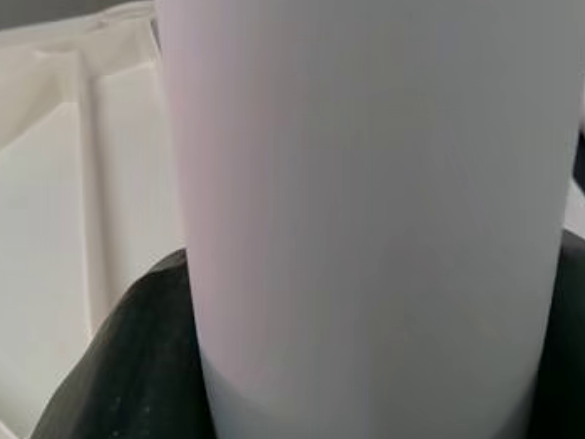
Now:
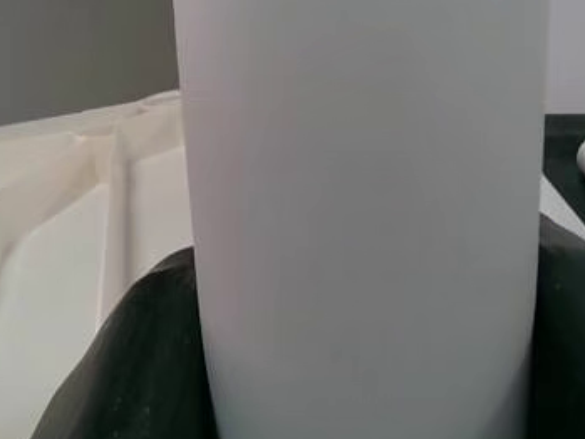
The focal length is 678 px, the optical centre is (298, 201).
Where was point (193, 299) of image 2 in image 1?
on the gripper
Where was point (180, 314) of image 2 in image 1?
on the gripper
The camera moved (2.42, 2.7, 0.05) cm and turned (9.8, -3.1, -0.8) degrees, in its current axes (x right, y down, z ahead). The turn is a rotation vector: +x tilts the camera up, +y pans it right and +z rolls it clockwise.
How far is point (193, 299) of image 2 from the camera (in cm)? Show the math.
Match in image 1: it moves with the camera, so can't triangulate
Estimated depth ≈ 7.3 cm
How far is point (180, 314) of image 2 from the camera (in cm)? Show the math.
Match in image 1: it moves with the camera, so can't triangulate
Estimated depth ≈ 7.0 cm
